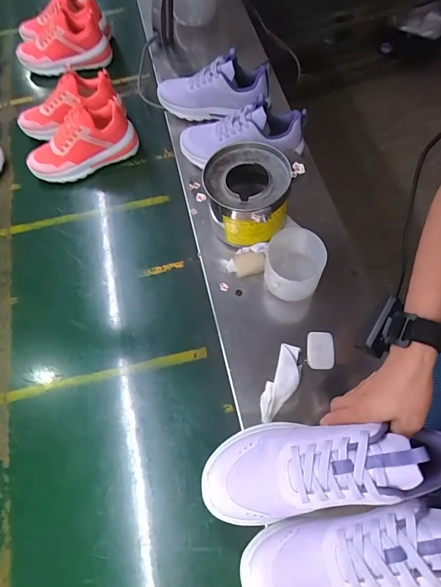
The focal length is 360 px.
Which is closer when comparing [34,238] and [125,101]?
[34,238]

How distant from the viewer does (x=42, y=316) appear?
650 mm

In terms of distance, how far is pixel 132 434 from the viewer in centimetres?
55.1

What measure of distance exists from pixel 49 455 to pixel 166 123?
0.70 m

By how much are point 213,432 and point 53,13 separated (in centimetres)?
101.3

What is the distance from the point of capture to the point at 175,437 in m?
0.54

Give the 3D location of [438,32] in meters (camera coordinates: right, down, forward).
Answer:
(0.946, -1.126, 1.600)

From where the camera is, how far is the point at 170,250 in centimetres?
69.5

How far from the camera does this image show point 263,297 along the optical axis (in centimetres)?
62.6

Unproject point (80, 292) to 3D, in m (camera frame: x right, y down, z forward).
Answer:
(-0.261, 0.000, 0.670)

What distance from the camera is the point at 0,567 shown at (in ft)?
1.59

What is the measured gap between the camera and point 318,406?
67.6 cm

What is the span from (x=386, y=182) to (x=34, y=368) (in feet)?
4.91

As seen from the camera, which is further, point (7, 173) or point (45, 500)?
point (7, 173)

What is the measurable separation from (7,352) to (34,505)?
0.843 ft

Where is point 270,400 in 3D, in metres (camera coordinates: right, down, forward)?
(0.074, 0.158, 0.514)

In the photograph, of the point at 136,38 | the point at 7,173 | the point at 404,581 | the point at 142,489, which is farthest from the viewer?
the point at 136,38

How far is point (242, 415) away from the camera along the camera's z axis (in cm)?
52.2

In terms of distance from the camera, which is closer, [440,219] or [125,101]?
[440,219]

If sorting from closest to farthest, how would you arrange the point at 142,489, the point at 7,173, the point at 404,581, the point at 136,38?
the point at 404,581
the point at 142,489
the point at 7,173
the point at 136,38

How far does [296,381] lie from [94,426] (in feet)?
1.07

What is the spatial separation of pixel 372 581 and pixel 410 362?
0.676ft

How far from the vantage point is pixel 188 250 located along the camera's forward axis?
0.68m
